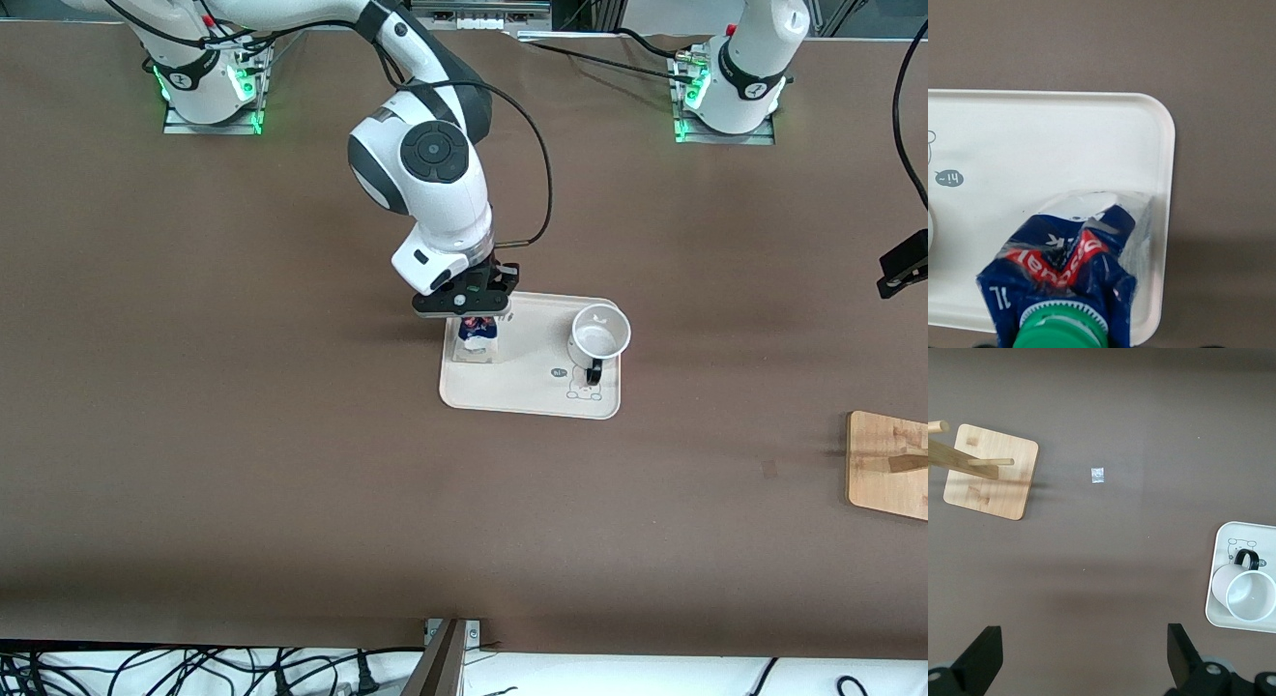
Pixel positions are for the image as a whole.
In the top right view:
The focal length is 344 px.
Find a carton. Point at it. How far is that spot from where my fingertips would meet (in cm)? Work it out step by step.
Where the fingertips would meet: pixel (1064, 328), depth ≈ 16.4 cm
Carton: pixel (1068, 291), depth ≈ 10.6 cm
Forward = object depth - fingertip depth = 10.6 - 16.4 = -5.8 cm
Right of the fingertips ≈ 0.5 cm
Down from the fingertips ≈ -3.2 cm
Straight-line distance = sqrt(forward^2 + right^2 + down^2) = sqrt((-5.8)^2 + 0.5^2 + (-3.2)^2) = 6.6 cm
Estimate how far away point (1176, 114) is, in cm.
29.0
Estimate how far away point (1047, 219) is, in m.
0.147
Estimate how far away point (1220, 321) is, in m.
0.302
